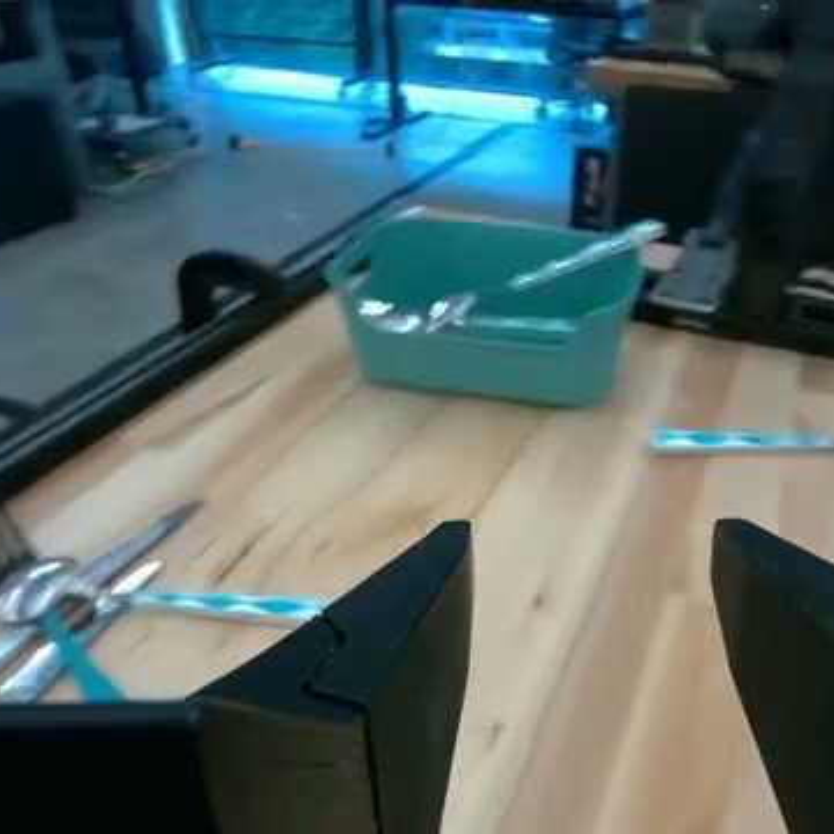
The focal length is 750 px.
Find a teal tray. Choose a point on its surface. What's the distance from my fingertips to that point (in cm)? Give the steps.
Where the fingertips would meet: pixel (596, 555), depth ≈ 11.0 cm
Teal tray: pixel (422, 258), depth ≈ 58.2 cm
Forward = object depth − fingertip depth = 58.2 − 11.0 = 47.2 cm
Right of the fingertips ≈ -9.1 cm
Down from the fingertips ≈ -14.7 cm
Distance = √(forward² + right² + down²) = √(47.2² + (-9.1)² + (-14.7)²) = 50.3 cm
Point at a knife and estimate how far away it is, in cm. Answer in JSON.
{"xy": [42, 670], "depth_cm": 31.8}
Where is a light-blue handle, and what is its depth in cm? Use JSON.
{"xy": [675, 441], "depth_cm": 47.2}
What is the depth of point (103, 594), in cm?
35.1
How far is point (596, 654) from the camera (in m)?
0.338
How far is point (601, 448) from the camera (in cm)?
47.0
